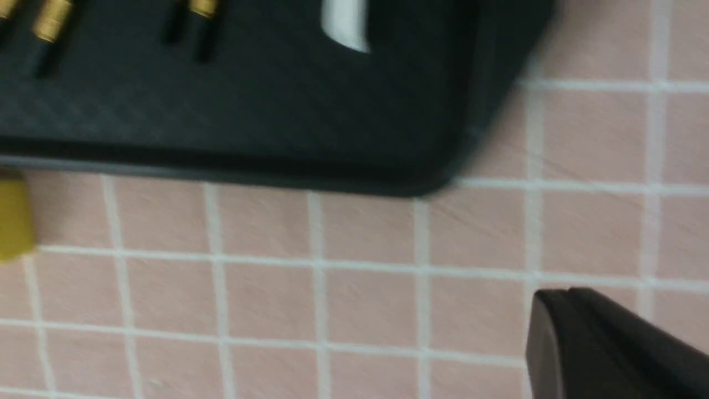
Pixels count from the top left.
How far back from the lens is pixel (453, 342) in centimeters? 24.1
Tell me the distance between the camera and pixel (214, 106). Use centimeters. 23.0
Work out how far pixel (392, 328) is from the camera's viewpoint. Use centimeters. 24.3
